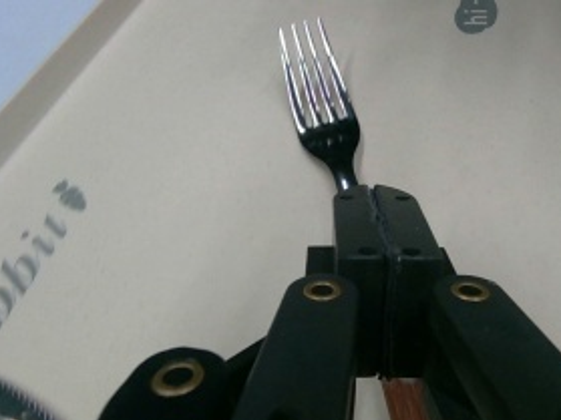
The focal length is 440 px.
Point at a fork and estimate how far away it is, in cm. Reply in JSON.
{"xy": [324, 117], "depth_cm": 17.5}
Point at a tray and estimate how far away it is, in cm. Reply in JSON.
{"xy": [541, 119], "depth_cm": 16.6}
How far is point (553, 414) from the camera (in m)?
0.052
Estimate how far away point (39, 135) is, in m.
0.191
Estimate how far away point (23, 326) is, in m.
0.145
